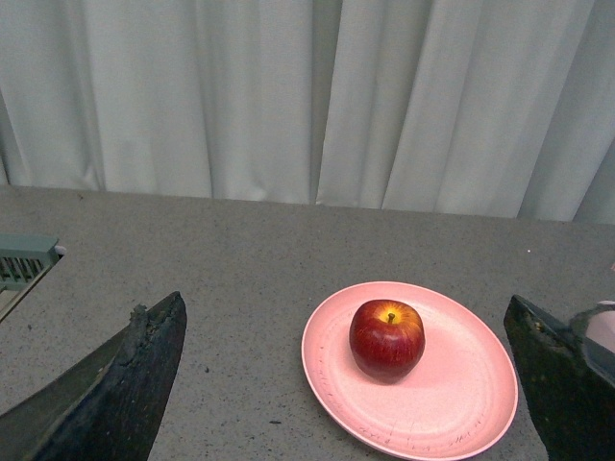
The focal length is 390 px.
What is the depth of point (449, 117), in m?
0.63
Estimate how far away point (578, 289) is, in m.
0.57
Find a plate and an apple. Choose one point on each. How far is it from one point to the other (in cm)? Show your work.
Plate: pixel (462, 394), depth ≈ 39.7 cm
Apple: pixel (386, 338), depth ≈ 37.2 cm
Offset across the image ≈ 10.7 cm
Depth offset = 39.7 − 37.2 = 2.5 cm
Straight-line distance = √(offset across the image² + depth offset²) = √(10.7² + 2.5²) = 11.0 cm
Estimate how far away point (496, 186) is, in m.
0.70
